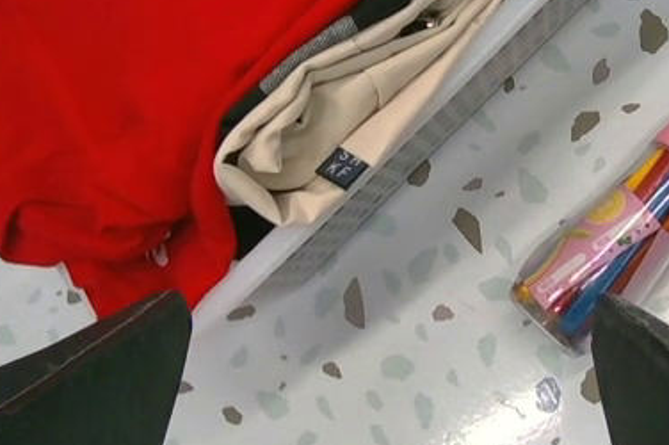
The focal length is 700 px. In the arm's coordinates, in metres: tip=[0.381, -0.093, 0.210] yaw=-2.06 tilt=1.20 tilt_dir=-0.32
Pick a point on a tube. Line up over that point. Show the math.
Tube: pixel (646, 221)
Spot straight below the gripper: (572, 369)
Error right in the image ~ 0.043 m
Error up in the image ~ 0.056 m
Image right, in the arm's axes = (cos(yaw), sin(yaw)) = (cos(-2.06), sin(-2.06)) = (-0.470, -0.883)
Image up, in the arm's axes = (-sin(yaw), cos(yaw)) = (0.883, -0.470)
Move = error right * image right + error up * image up = 0.043 * (-0.470, -0.883) + 0.056 * (0.883, -0.470) = (0.029, -0.064) m
New position = tip + move = (0.381, -0.093) + (0.029, -0.064) = (0.410, -0.157) m
Length of the move = sqrt(0.029**2 + (-0.064)**2) = 0.070 m
Lined up before the move (within 0.02 m)? 0.070 >= 0.02, so no
